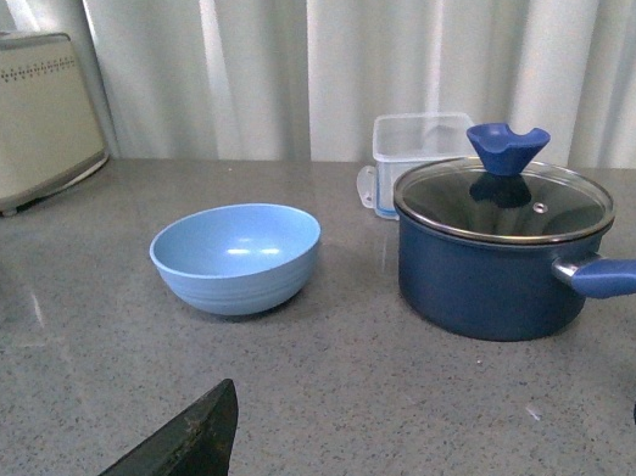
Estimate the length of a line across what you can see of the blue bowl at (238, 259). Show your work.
Actual span ≈ 12.3 cm
Opposite edges: (152, 259), (316, 259)
Span in the image = 316 − 152 = 164 px
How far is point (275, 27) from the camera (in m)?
0.671
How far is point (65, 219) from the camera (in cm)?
56.8
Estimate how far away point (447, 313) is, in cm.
36.7
